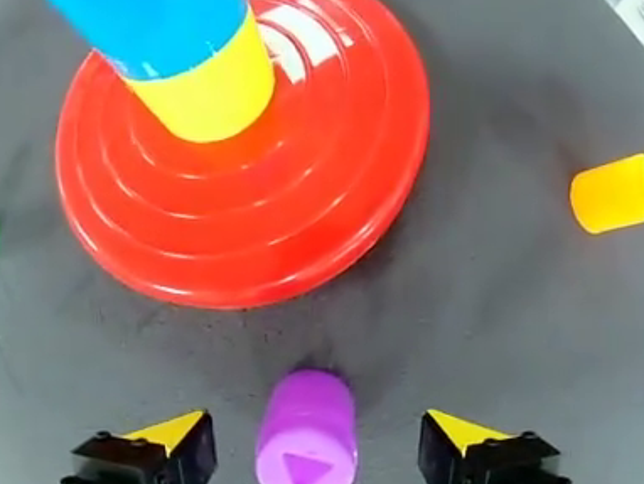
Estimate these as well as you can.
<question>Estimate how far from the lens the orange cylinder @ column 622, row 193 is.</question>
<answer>About 0.110 m</answer>
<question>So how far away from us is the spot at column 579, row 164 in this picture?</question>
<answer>About 0.150 m</answer>
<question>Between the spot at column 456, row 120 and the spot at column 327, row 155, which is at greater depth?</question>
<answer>The spot at column 456, row 120</answer>
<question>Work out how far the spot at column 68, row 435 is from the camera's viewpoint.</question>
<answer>About 0.146 m</answer>
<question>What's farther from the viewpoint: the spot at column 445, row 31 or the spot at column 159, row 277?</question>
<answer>The spot at column 445, row 31</answer>
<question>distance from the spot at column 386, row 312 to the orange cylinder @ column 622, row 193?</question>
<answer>About 0.118 m</answer>
